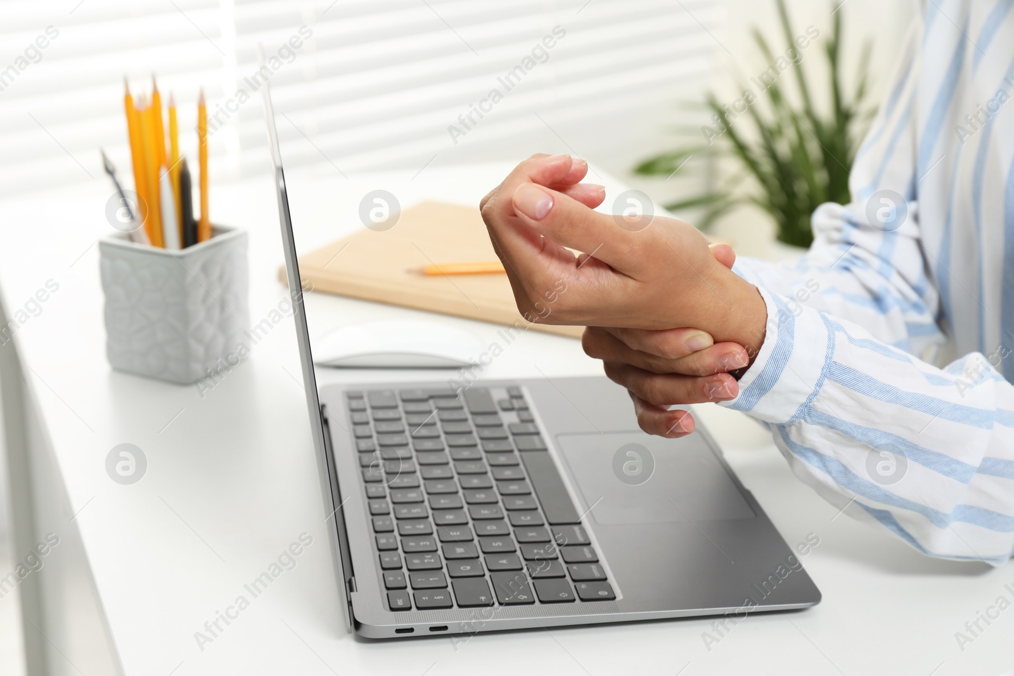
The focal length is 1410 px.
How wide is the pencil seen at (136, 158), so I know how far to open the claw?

0.6 cm

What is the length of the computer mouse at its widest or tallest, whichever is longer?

11.4 cm

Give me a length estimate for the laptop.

28.6 cm

